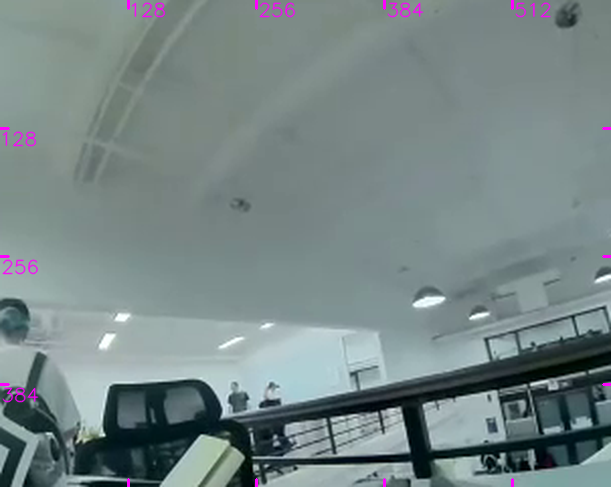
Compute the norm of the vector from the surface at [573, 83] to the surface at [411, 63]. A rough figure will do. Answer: 5 ft
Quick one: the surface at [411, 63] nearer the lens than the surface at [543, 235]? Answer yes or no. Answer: yes
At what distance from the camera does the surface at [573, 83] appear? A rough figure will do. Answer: 7 ft
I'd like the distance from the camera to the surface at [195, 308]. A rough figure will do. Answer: 12 ft
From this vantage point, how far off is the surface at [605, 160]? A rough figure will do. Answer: 9 ft
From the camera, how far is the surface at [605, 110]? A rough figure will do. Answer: 7 ft
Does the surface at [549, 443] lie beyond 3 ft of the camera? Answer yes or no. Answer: no
